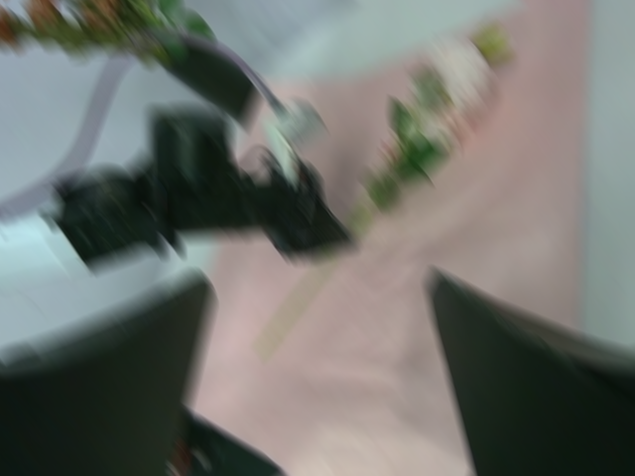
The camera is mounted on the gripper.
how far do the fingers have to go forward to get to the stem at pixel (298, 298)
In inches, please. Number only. 6.9
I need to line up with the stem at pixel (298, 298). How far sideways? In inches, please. left by 1.1
